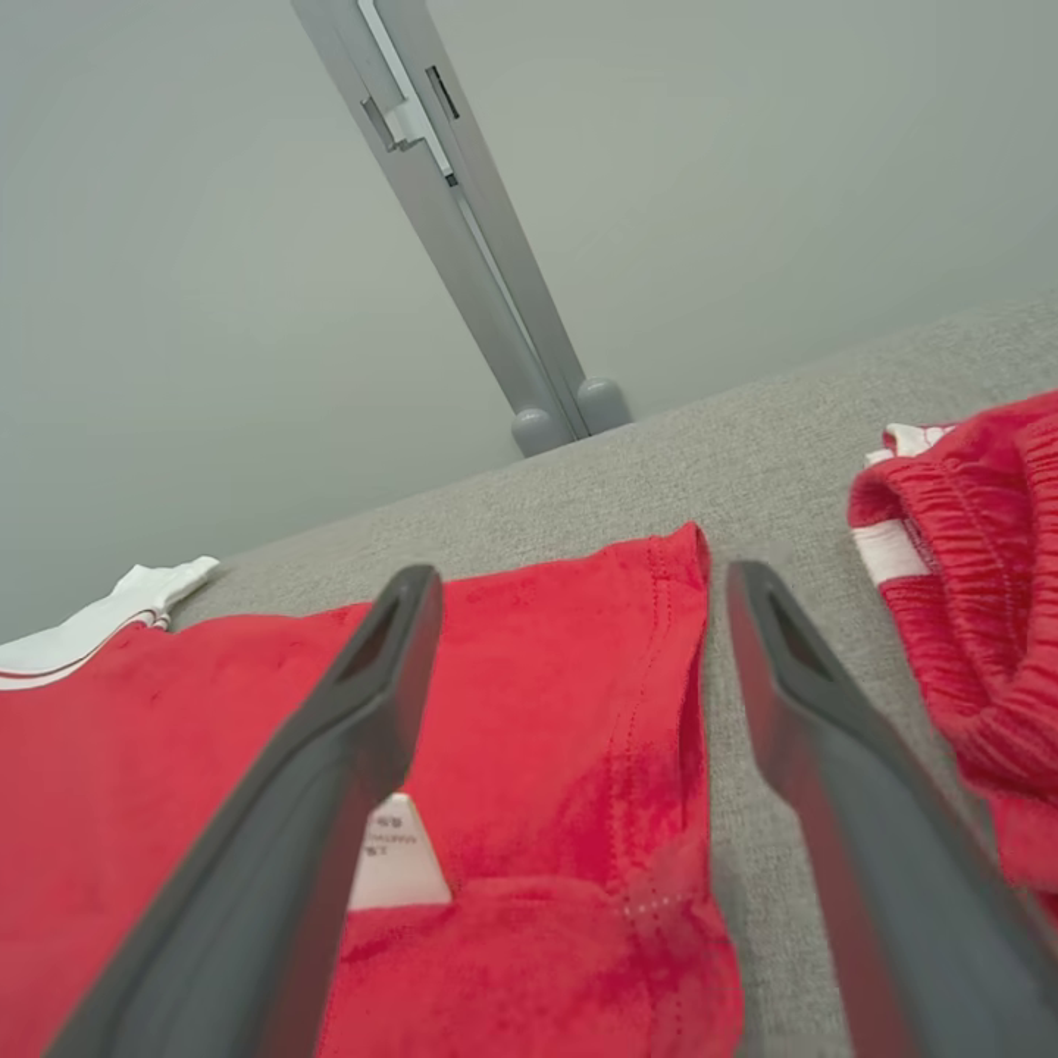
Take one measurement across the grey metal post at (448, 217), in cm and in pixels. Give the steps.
True size: about 6.4 cm
Edges: (415, 234), (505, 189)
Size in the image = sqrt((505 - 415)^2 + (234 - 189)^2) = 101 px
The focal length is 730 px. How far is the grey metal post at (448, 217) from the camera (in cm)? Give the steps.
Depth = focal length * true size / size in the image = 730 * 6.4 / 101 = 46.3 cm
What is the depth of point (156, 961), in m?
0.056
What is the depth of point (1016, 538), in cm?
15.8
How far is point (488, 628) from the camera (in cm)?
22.3
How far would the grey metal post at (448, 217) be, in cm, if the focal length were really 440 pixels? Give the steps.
Depth = focal length * true size / size in the image = 440 * 6.4 / 101 = 27.9 cm
